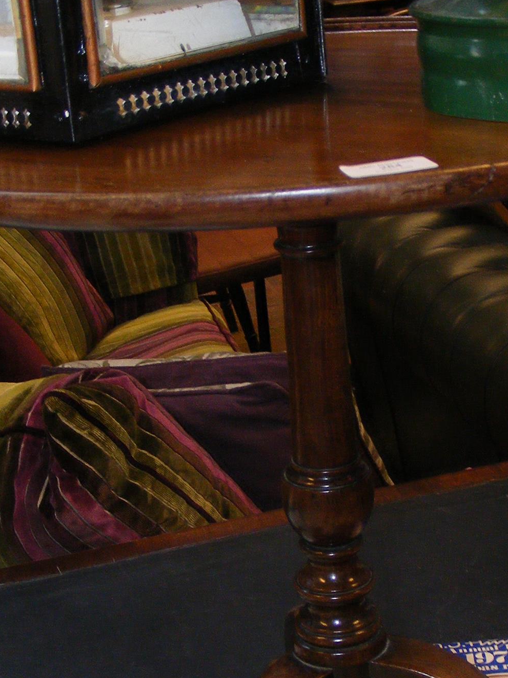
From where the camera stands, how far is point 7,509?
127 centimetres

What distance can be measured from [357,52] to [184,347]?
4.52ft

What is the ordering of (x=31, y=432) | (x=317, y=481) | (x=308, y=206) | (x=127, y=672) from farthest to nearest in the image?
(x=31, y=432) → (x=127, y=672) → (x=317, y=481) → (x=308, y=206)

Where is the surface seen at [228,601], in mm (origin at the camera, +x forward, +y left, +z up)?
(1156, 24, -244)

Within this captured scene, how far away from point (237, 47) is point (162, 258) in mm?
1854

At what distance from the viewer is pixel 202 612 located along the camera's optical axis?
1145 mm

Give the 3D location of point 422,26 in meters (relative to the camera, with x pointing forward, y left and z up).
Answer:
(0.70, -0.09, 0.17)

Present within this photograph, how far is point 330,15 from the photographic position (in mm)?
5743

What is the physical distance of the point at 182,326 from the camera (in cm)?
239

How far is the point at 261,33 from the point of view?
77 centimetres

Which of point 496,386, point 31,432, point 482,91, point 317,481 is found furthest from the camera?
point 496,386

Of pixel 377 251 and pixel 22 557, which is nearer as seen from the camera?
pixel 22 557

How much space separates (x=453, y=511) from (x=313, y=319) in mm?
578

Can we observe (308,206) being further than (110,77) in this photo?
No

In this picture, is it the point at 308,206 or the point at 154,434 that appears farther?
the point at 154,434

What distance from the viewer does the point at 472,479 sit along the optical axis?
1342 mm

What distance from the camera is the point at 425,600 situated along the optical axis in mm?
1123

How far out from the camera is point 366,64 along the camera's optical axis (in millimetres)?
872

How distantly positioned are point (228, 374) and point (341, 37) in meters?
0.74

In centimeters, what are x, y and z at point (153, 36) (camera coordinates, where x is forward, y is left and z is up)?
(71, 5, 16)

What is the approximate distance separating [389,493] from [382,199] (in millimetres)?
817

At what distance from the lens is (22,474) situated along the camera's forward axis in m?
1.26

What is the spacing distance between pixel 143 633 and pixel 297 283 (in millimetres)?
482
